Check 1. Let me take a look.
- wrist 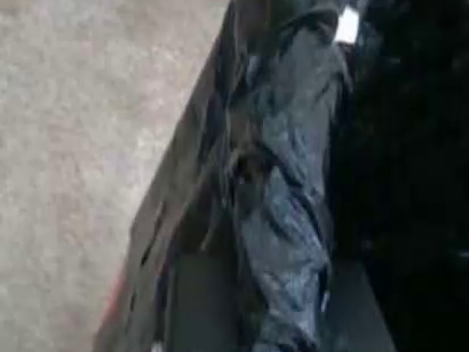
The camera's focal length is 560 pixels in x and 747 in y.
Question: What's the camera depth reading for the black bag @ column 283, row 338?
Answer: 8.4 cm

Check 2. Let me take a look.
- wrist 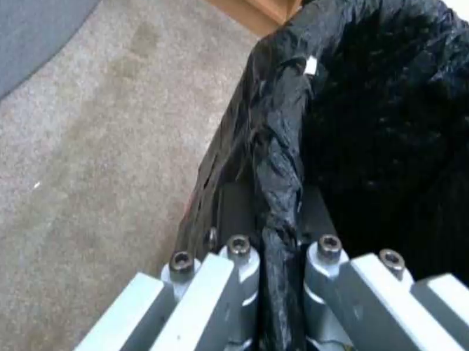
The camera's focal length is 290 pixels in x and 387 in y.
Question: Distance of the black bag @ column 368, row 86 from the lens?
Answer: 17.6 cm

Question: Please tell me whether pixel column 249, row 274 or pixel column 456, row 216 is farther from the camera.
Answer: pixel column 456, row 216

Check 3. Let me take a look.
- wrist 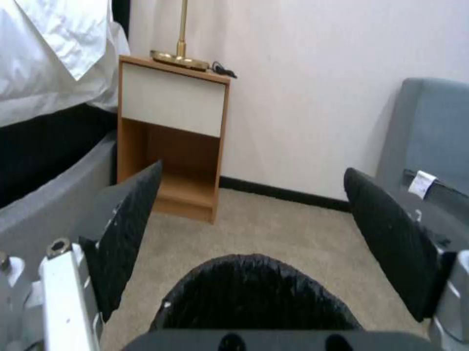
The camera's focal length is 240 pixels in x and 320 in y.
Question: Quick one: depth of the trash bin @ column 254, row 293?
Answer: 37.3 cm

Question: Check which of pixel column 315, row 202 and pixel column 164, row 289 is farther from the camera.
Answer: pixel column 315, row 202

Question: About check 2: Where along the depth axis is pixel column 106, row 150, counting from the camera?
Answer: 44.4 cm

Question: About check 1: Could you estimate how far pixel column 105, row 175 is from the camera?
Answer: 52.4 cm

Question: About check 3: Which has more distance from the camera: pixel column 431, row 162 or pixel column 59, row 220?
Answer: pixel column 431, row 162

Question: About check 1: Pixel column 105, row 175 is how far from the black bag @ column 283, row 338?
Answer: 45.8 cm

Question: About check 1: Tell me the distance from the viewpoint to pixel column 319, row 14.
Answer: 11.3 cm

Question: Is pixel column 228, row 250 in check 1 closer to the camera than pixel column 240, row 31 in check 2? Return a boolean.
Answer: true

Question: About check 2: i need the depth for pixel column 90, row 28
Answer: 55.2 cm

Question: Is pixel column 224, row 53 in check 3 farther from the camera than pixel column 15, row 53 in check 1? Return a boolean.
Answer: true

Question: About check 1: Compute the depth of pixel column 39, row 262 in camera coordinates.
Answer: 44.5 cm

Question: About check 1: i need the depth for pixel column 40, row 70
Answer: 55.3 cm

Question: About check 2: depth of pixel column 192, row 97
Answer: 58.1 cm

